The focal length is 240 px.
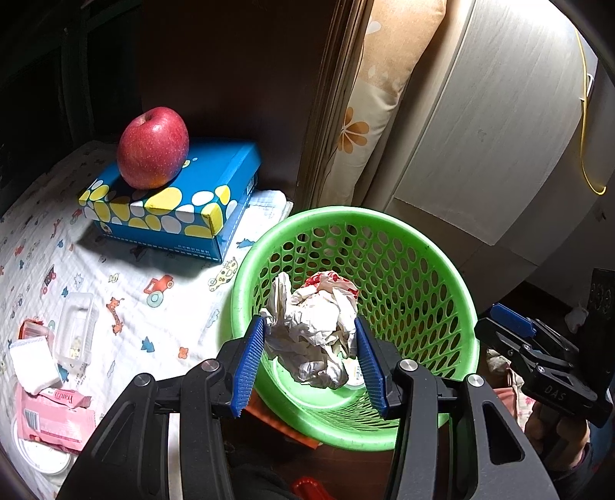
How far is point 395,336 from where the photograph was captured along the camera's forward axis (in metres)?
0.356

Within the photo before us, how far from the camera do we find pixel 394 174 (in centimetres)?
57.5

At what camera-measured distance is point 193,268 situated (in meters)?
0.259

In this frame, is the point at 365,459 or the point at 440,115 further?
the point at 365,459

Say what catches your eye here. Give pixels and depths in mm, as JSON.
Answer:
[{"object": "bench", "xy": [127, 284], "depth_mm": 231}]

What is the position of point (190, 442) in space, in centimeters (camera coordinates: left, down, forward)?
(2.9, 4.5, 4.0)

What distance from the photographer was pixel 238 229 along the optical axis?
30.6 cm

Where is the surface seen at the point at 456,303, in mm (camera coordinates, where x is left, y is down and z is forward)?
(-187, 52, 250)

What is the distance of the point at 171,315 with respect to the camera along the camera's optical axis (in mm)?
219

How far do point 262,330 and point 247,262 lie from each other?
10.5 centimetres

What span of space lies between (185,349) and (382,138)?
74.2 centimetres

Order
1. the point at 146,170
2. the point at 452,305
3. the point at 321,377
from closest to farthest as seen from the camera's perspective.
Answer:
1. the point at 321,377
2. the point at 146,170
3. the point at 452,305

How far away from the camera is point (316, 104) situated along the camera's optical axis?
243 mm

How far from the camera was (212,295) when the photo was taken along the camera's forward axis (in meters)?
0.241

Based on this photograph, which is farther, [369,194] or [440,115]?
[369,194]

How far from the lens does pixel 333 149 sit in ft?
2.022

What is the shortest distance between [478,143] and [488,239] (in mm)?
303

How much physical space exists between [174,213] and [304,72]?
0.213 m
